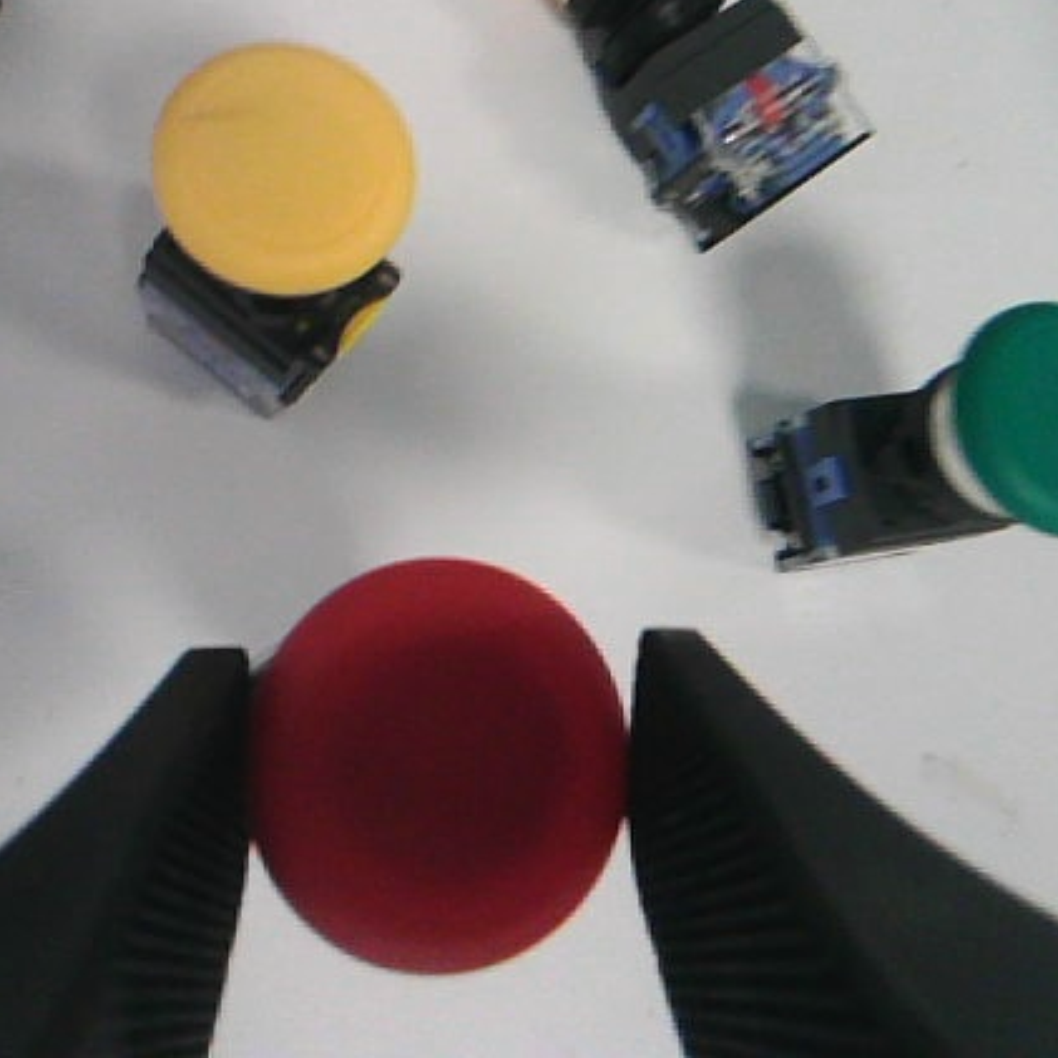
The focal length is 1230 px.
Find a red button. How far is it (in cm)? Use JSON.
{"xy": [438, 725], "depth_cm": 11.4}
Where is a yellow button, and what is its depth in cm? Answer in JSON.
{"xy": [282, 154], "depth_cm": 18.1}
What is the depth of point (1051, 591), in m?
0.279
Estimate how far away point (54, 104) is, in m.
0.255
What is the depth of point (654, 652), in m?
0.114
